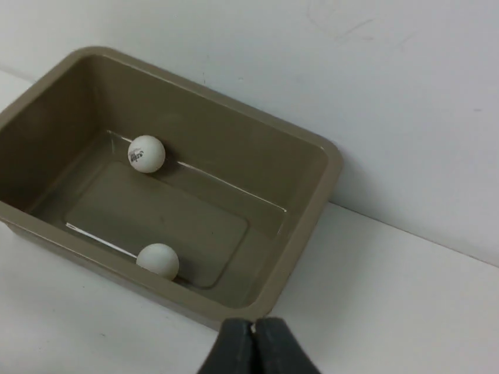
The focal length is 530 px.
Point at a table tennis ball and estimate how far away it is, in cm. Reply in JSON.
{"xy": [156, 258], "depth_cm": 47.6}
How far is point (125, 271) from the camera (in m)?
0.417
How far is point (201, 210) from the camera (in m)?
0.576
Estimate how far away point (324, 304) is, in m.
0.525
